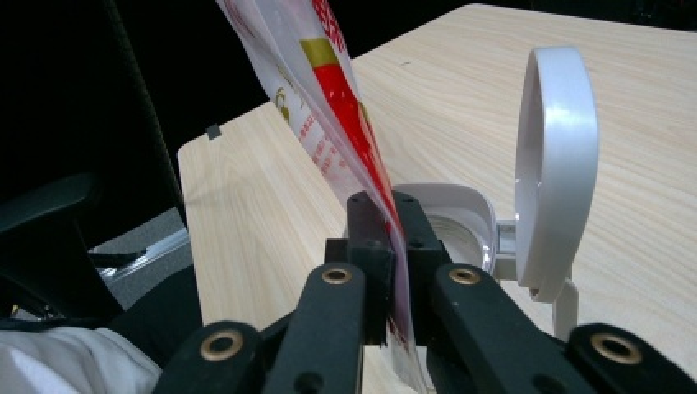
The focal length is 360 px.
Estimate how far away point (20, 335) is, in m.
0.292
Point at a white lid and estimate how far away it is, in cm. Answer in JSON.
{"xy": [558, 132], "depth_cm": 9.2}
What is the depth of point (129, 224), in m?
1.318
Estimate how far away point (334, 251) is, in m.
0.087
